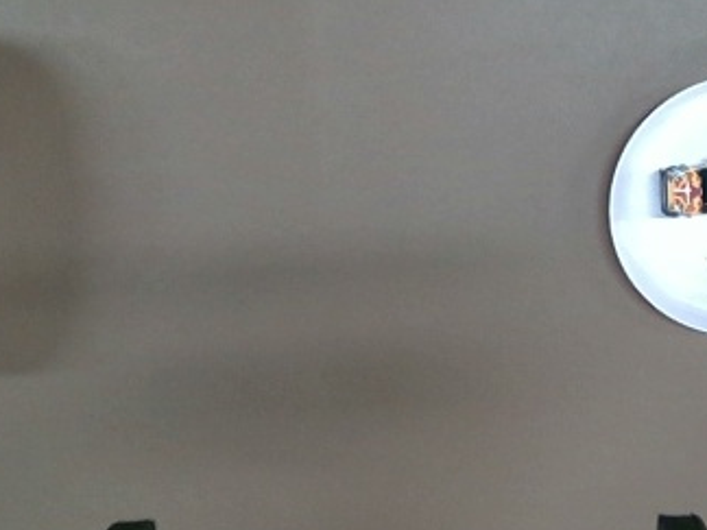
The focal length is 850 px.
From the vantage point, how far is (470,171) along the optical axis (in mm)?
608

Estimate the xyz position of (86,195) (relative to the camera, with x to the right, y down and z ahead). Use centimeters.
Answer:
(-19.9, -5.3, 66.3)

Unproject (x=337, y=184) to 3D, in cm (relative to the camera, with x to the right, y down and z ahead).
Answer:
(-1.1, -6.0, 62.7)

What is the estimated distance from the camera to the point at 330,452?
66.5cm

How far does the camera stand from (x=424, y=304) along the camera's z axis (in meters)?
0.631

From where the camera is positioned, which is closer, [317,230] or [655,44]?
[655,44]

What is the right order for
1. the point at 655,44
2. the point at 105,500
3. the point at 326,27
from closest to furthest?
1. the point at 655,44
2. the point at 326,27
3. the point at 105,500

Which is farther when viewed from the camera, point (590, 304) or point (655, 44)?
point (590, 304)

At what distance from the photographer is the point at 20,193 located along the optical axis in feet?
2.204

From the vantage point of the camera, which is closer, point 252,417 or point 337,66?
point 337,66

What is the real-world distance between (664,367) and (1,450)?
0.523 metres

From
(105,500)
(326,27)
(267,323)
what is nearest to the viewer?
(326,27)

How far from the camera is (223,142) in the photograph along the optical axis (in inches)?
25.06

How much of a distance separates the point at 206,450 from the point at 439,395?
7.42 inches

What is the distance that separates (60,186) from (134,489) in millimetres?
244

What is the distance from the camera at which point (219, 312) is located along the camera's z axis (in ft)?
2.168

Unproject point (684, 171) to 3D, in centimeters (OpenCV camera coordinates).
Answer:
(22.7, -6.5, 55.7)

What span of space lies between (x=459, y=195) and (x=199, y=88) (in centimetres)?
20.6

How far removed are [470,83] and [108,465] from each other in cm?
41.1

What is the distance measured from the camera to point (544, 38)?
58.2cm

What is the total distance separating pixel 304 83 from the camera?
61.8 centimetres

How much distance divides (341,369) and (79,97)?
11.08 inches

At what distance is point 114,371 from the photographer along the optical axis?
2.247 feet
